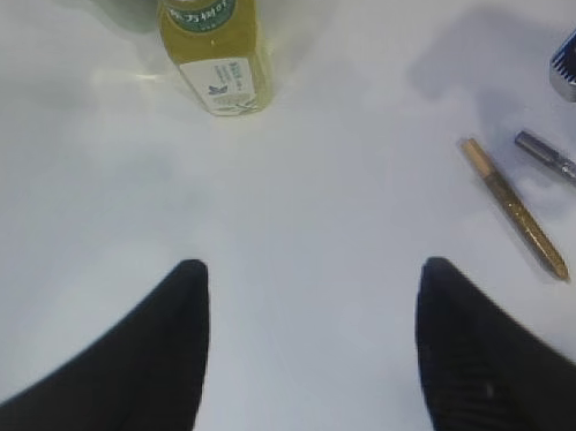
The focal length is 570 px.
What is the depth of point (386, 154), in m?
0.463
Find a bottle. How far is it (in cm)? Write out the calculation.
Position in the image: (208, 25)
Edge pixels: (160, 26), (254, 0)
Apparent size = √((254 - 160)² + (26 - 0)²) = 98 px
True size ≈ 5.9 cm
Distance from the camera = focal length · true size / apparent size = 570 · 5.9 / 98 = 34.3 cm
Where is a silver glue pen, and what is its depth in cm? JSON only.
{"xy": [562, 166], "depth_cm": 45.0}
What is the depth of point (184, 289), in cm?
10.1
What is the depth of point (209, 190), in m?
0.460
